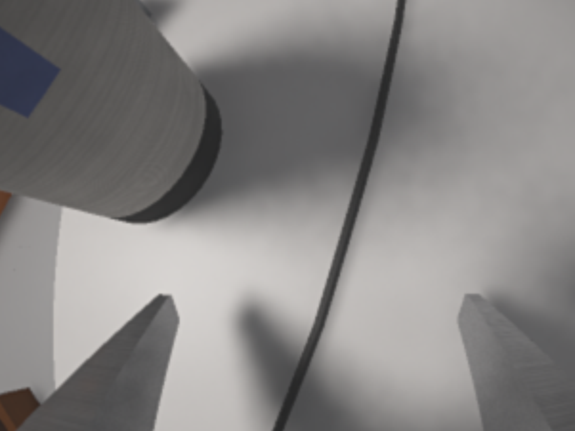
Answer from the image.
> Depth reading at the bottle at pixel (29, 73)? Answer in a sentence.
Looking through the camera, the bottle at pixel (29, 73) is about 0.046 meters away.
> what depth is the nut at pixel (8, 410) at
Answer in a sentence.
From where the picture was taken, the nut at pixel (8, 410) is about 0.102 meters away.
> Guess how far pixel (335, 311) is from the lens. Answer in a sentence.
The distance from the camera to pixel (335, 311) comes out to 0.102 meters.
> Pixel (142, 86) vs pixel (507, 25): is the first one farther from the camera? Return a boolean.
False
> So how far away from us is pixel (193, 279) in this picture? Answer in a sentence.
Pixel (193, 279) lies at roughly 0.113 meters from the camera.
